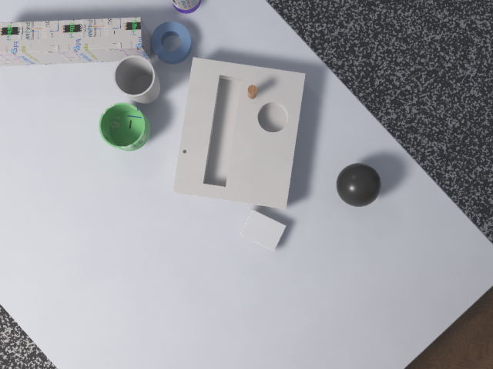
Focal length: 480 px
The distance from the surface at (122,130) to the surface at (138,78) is 3 inches.
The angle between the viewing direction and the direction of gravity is 2 degrees.
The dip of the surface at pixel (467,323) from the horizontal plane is 90 degrees.
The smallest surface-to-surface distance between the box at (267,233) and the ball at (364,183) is 4 inches.
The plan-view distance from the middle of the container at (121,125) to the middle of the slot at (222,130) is 6 inches.
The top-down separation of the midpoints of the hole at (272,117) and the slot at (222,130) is 3 inches.
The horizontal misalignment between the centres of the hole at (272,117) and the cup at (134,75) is 8 inches.
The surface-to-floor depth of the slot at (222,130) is 1 inch.
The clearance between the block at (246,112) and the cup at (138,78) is 2 inches.
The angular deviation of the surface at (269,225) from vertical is 90 degrees.
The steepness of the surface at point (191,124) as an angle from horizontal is 0 degrees.
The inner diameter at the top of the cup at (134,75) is 2 inches.
